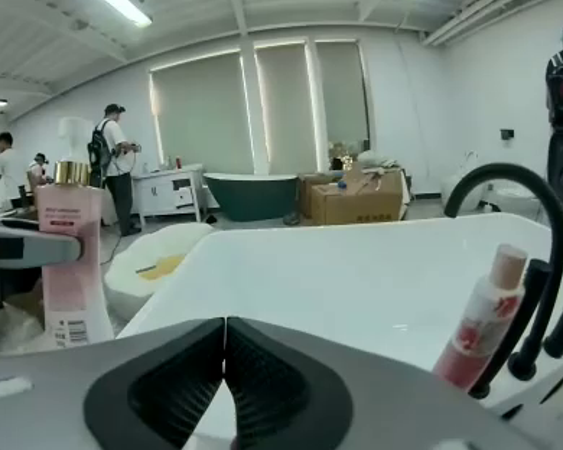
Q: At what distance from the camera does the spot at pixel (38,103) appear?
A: The estimated depth of the spot at pixel (38,103) from the camera is 7 feet.
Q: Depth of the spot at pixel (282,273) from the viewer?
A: Along the camera's viewing axis, the spot at pixel (282,273) is 3 feet out.
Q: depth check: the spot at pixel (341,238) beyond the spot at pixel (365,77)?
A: no
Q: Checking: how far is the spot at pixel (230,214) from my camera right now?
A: Along the camera's viewing axis, the spot at pixel (230,214) is 10 feet out.
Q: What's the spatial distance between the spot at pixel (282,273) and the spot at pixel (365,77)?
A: Taking depth into account, the spot at pixel (282,273) and the spot at pixel (365,77) are 12 feet apart.
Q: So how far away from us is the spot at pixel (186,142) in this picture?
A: The distance between the lens and the spot at pixel (186,142) is 10 feet.
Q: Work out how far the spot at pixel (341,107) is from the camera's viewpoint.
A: The z-distance from the camera to the spot at pixel (341,107) is 11 feet.
